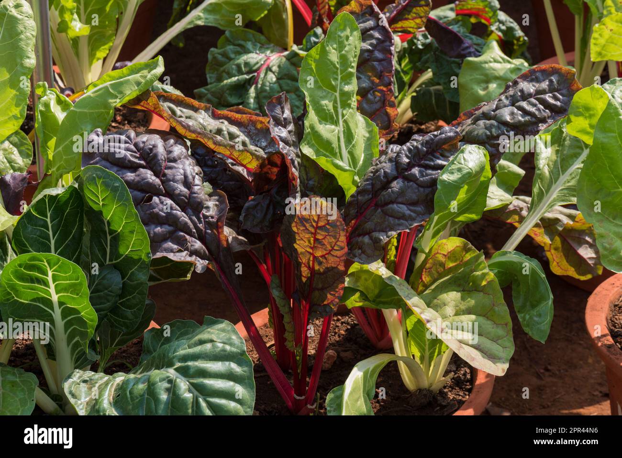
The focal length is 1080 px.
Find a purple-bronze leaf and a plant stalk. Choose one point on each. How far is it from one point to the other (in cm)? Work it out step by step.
Purple-bronze leaf: pixel (166, 195), depth ≈ 120.4 cm
Plant stalk: pixel (45, 367), depth ≈ 124.6 cm
Offset across the image ≈ 24.4 cm
Depth offset = 124.6 − 120.4 = 4.2 cm
Distance = √(offset across the image² + depth offset²) = √(24.4² + 4.2²) = 24.8 cm
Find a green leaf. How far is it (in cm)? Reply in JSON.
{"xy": [174, 376], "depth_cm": 110.1}
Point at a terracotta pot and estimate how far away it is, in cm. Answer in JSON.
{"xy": [476, 390], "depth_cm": 129.9}
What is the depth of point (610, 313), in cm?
140.4
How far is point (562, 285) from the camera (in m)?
1.798
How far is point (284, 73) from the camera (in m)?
1.690
